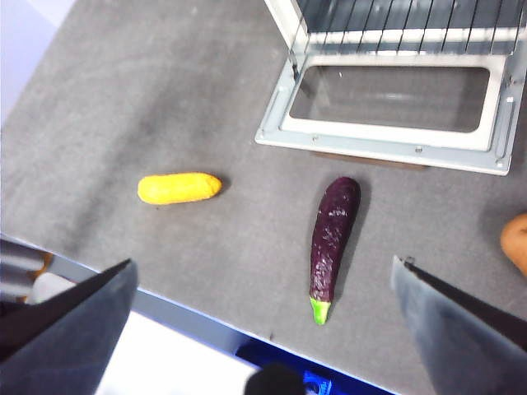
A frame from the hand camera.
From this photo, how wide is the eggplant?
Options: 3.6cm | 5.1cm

3.6cm

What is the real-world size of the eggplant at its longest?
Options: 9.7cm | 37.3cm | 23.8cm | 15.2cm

15.2cm

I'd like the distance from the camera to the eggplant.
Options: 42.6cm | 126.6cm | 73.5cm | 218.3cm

42.6cm

